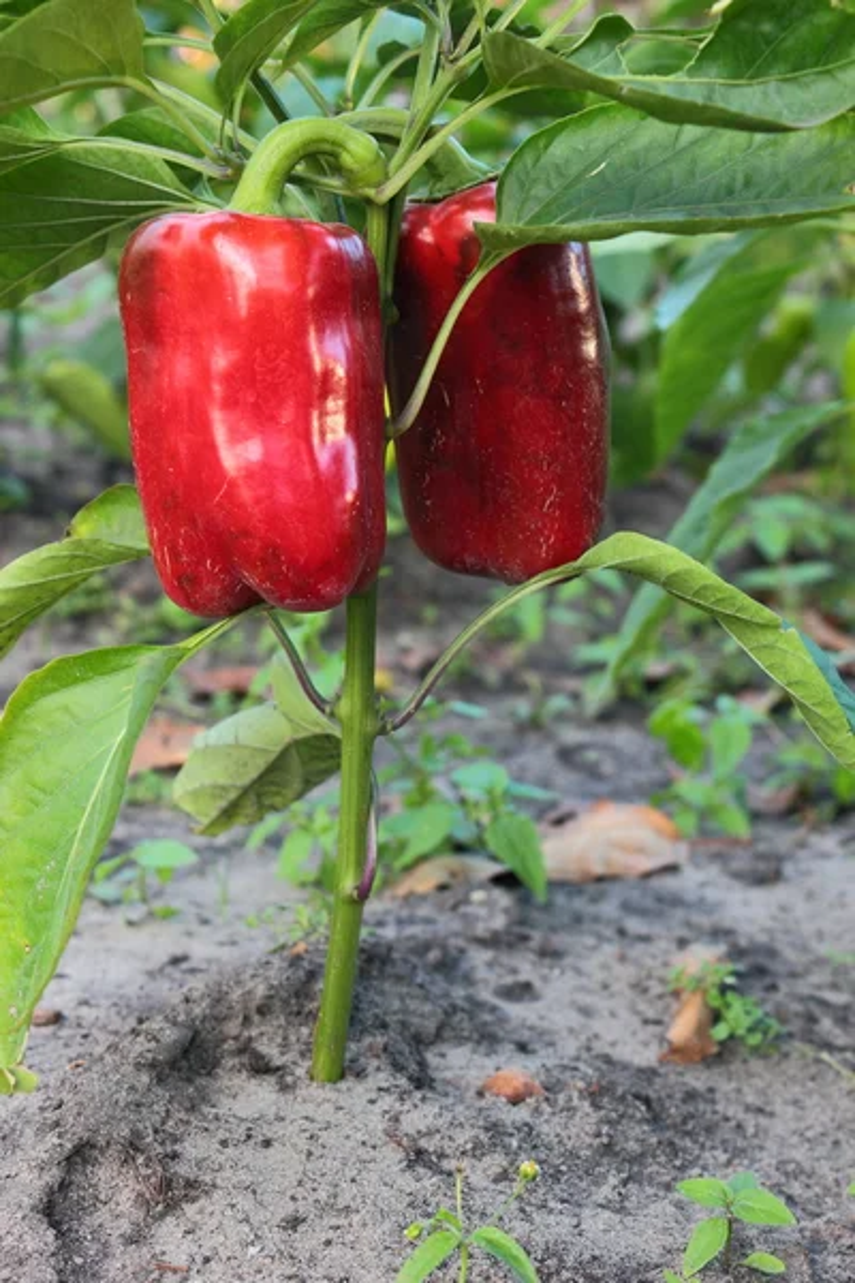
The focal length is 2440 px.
Judging by the image, how wide do you think the green weed sprout at (469, 1241) is in cm? No need to be exact. Don't use digits.
four centimetres
Which of the green stem at (351, 794) or the small weed at (422, 815) is the shorter distance from the camera?
the green stem
Estimate the glossy red pepper at (257, 409)'s real width, not how big it looks in the image. Report lengths in cm. No need to be exact. Don't use digits.
six centimetres
